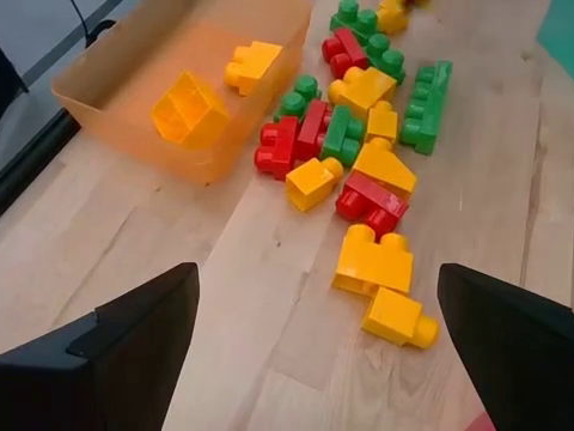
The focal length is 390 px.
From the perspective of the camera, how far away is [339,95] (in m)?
0.43

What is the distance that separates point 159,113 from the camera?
1.367 ft

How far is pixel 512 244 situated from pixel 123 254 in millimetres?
370

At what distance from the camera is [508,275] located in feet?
1.18

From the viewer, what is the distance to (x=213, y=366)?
31.0cm

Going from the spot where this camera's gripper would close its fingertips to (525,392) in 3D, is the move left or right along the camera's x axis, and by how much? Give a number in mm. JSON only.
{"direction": "right", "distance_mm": 37}

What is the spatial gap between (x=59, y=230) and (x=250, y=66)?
0.26 m

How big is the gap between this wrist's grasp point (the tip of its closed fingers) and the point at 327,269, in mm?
249

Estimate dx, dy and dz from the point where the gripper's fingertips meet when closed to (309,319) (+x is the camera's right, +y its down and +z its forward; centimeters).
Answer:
(1.0, 6.9, 22.3)

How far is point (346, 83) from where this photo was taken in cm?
43.7

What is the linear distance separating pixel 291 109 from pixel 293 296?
7.84 inches

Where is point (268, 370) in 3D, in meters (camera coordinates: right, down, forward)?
(-0.015, 0.125, 0.310)

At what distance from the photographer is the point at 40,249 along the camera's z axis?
35.6 centimetres

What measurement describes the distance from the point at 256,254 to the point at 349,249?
8.6cm

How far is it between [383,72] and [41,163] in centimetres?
38.9

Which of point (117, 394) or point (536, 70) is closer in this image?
point (117, 394)

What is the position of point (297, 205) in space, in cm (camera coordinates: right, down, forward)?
(1.0, -1.0, 38.1)

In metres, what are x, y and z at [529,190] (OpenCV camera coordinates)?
(0.255, -0.026, 0.408)

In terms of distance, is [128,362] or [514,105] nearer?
[128,362]

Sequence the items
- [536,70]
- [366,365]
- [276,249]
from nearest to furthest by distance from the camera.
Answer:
[366,365] < [276,249] < [536,70]

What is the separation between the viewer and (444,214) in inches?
15.34

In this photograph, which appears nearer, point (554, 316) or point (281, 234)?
point (554, 316)

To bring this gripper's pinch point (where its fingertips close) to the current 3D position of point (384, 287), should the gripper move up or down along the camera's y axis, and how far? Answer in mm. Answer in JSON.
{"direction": "down", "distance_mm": 40}

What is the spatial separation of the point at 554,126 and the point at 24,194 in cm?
58.8

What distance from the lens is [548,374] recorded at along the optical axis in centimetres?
6.8

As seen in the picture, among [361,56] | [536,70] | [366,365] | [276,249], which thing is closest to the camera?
[366,365]

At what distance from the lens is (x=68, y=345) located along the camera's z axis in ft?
0.20
